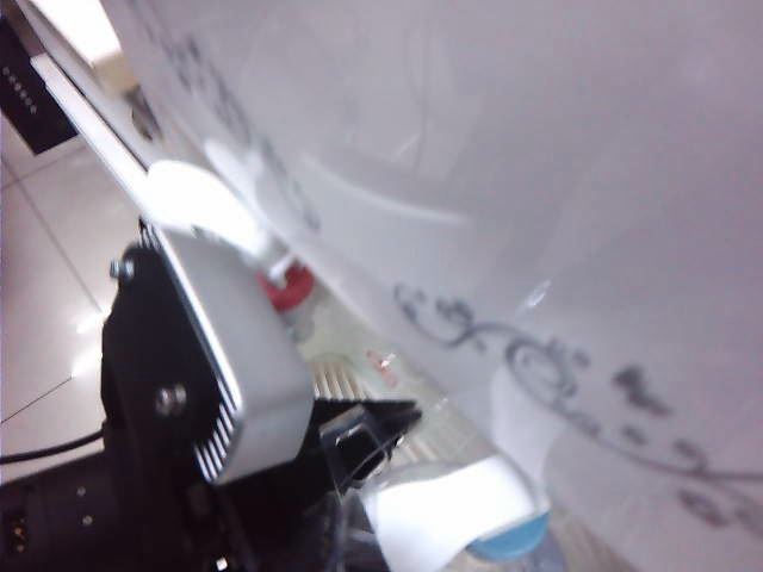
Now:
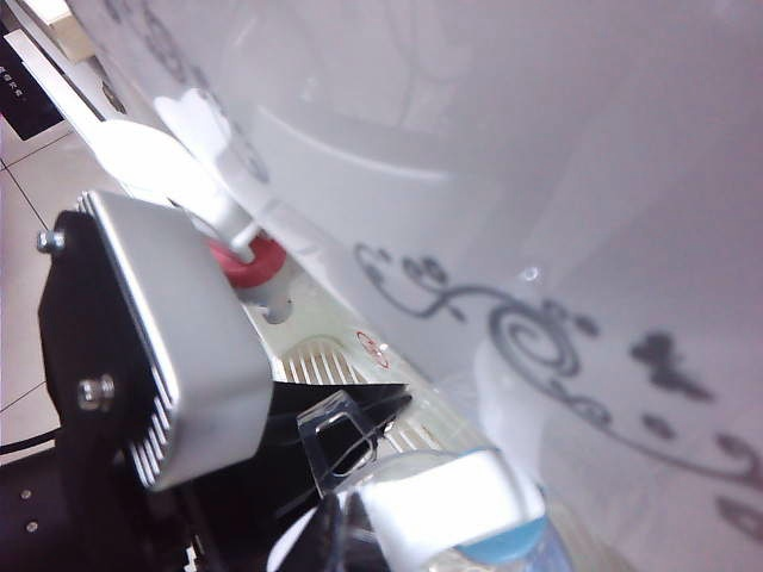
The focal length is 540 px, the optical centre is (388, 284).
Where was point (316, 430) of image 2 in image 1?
[336, 441]
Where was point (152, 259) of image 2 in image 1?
[216, 289]
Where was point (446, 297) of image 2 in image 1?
[471, 331]
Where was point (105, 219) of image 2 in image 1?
[178, 255]
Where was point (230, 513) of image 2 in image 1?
[262, 515]
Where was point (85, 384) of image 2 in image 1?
[161, 391]
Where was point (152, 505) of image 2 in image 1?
[193, 505]
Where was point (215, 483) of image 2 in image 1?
[249, 487]
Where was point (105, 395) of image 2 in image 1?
[178, 401]
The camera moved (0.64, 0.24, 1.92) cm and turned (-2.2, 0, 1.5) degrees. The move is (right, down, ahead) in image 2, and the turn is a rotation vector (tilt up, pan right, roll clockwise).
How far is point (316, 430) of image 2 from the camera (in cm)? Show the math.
In image 1: (336, 441)
Lens distortion: small
Corrected for the turn = (336, 441) rotated by (2.2, 0, -1.5) degrees = (340, 420)
Disparity in x = 340 - 316 = 24 px
Pixels from centre = 340 - 388 = -48 px
Depth = (focal length * move right - pixels from centre * move ahead) / disparity = (540 * 0.64 - (-48) * 1.92) / 24 = (345.6 - (-92.16)) / 24 = 437.76 / 24 = 18.2 cm
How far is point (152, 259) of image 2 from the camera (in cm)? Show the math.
In image 1: (216, 289)
Lens distortion: small
Corrected for the turn = (216, 289) rotated by (2.2, 0, -1.5) degrees = (216, 273)
Disparity in x = 216 - 152 = 64 px
Pixels from centre = 216 - 388 = -172 px
Depth = (focal length * move right - pixels from centre * move ahead) / disparity = (540 * 0.64 - (-172) * 1.92) / 64 = (345.6 - (-330.24)) / 64 = 675.84 / 64 = 10.6 cm
